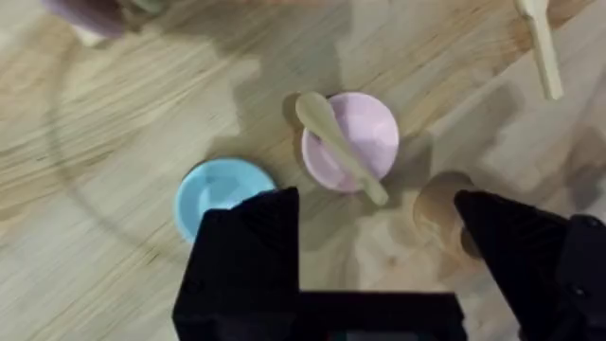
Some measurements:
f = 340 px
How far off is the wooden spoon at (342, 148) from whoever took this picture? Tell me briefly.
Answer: 26.5 cm.
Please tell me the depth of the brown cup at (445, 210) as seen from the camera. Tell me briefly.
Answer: Around 26.7 cm.
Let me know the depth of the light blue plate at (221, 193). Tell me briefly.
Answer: The camera is 26.9 cm from the light blue plate at (221, 193).
